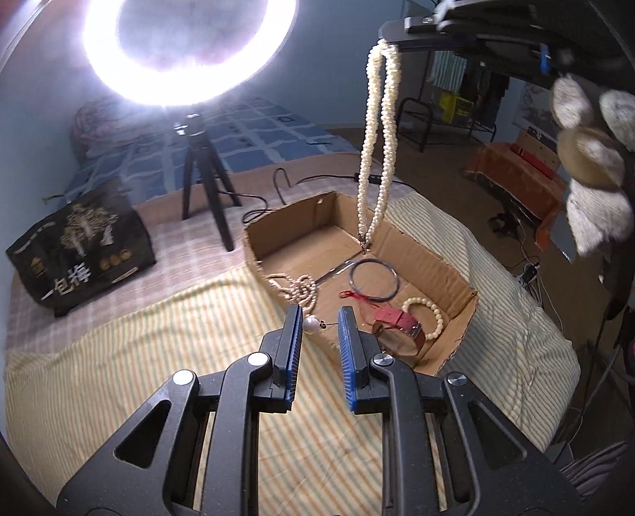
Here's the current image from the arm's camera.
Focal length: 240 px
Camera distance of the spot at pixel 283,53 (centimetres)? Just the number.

121.0

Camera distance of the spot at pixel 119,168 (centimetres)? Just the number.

54.9

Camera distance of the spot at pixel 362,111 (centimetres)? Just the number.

182.8

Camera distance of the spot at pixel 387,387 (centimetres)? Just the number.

6.7

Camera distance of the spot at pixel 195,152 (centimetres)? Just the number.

28.1

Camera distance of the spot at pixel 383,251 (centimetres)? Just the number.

34.2

